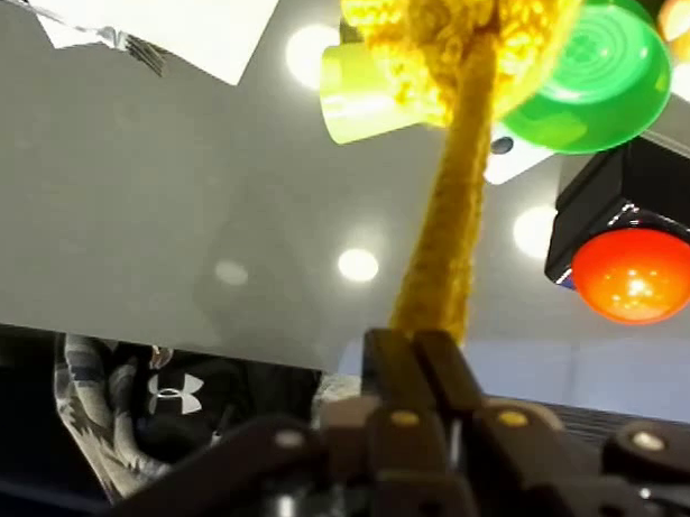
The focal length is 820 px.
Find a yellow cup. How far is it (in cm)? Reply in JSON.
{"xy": [362, 95], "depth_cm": 60.2}
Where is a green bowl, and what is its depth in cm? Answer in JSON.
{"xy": [601, 77], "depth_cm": 59.7}
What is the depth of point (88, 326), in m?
1.140
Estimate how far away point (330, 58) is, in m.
0.608
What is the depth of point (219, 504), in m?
0.104
